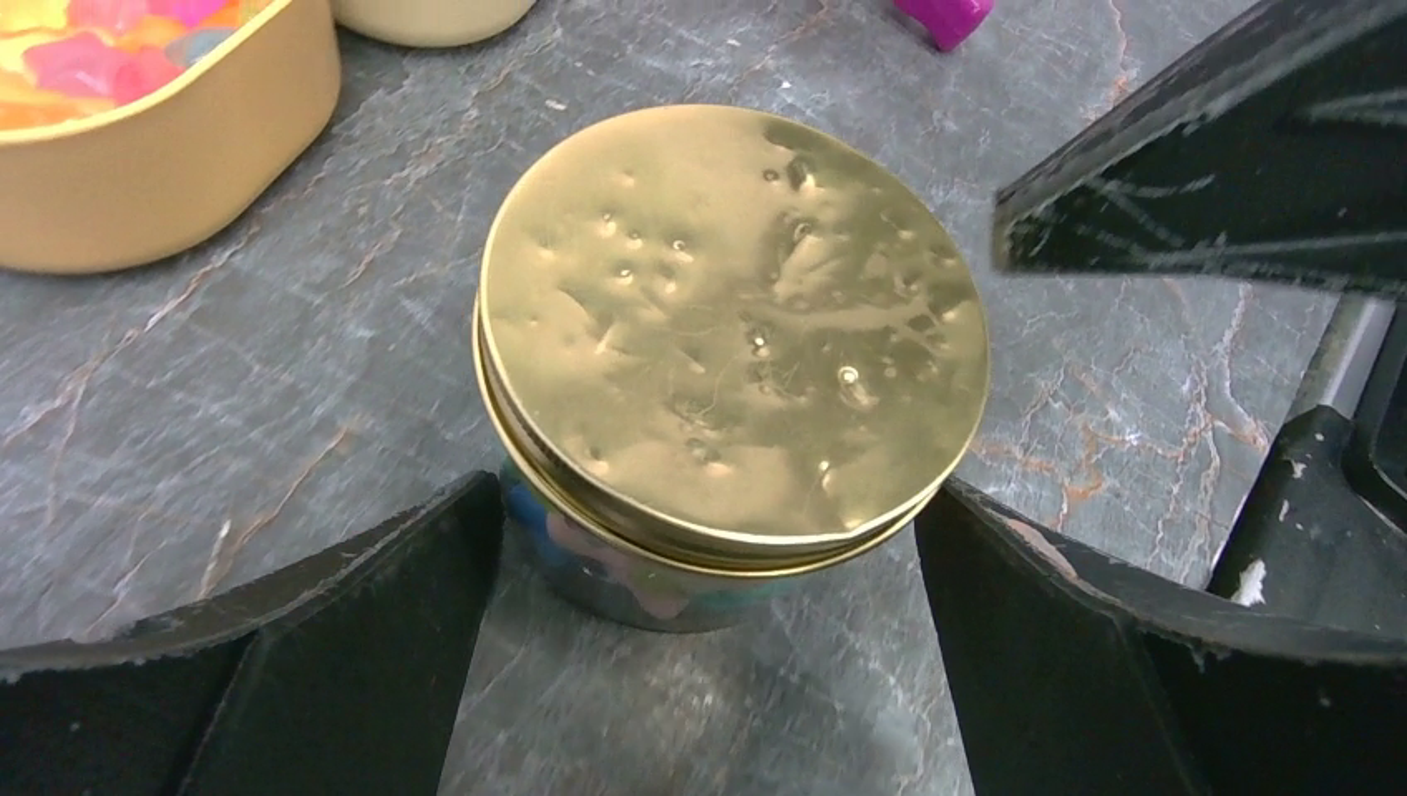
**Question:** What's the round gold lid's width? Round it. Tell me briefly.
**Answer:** 8 centimetres, roughly.

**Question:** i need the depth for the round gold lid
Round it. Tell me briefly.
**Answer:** Around 11 centimetres.

